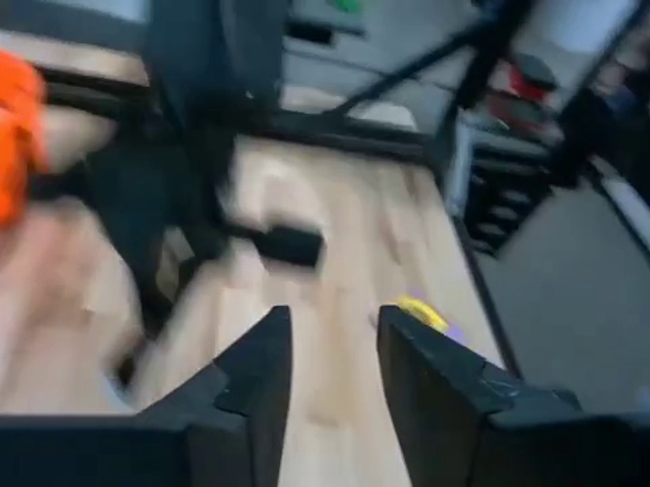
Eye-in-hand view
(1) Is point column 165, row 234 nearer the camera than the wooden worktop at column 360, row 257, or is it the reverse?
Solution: point column 165, row 234
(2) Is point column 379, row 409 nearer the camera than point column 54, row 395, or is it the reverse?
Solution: point column 54, row 395
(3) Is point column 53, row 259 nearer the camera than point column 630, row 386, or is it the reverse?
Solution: point column 53, row 259
